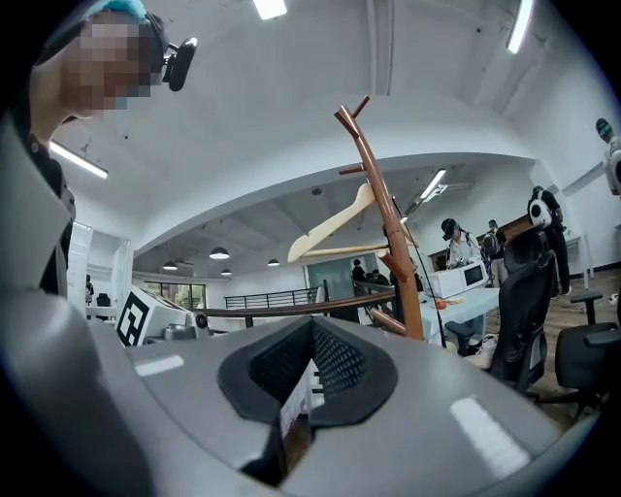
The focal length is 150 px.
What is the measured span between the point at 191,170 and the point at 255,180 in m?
1.48

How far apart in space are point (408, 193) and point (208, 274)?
8257mm

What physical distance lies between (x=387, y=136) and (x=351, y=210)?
1.61 m

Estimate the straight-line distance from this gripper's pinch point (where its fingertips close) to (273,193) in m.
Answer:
1.55

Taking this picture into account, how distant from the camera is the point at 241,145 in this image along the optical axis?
1.64 metres

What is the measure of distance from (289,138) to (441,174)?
3.03m

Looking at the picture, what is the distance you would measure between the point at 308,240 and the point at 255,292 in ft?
24.53

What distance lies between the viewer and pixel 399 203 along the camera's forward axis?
450.8 cm

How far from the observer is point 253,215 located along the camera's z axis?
170.19 inches

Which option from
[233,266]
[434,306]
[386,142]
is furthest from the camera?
[233,266]

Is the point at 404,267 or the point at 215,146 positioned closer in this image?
the point at 404,267

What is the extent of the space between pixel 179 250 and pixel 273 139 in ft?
19.23

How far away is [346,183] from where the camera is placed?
349.9 cm

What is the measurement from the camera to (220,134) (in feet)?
5.55

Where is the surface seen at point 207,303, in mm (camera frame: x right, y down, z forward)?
(-5368, 2917, 6174)

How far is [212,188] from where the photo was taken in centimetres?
159.3

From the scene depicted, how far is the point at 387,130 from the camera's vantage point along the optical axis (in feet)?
4.12

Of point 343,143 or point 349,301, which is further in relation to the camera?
point 343,143

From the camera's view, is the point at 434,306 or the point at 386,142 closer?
the point at 434,306

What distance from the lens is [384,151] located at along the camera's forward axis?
3.869ft

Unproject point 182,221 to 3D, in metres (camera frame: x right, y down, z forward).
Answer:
(-1.795, -0.330, 1.610)

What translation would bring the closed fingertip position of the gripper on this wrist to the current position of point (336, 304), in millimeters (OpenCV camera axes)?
(181, 393, 955)

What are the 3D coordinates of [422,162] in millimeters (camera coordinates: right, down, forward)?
(1131, -862, 1187)

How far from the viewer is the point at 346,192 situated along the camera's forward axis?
3862 mm

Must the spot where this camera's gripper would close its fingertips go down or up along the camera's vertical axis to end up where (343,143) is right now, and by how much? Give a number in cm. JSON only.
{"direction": "up", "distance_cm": 111.9}

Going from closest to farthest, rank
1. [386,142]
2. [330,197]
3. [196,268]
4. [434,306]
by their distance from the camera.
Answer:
[434,306] < [386,142] < [330,197] < [196,268]

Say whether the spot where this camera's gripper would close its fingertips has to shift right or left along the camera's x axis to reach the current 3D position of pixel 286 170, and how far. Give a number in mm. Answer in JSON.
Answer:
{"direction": "left", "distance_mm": 262}
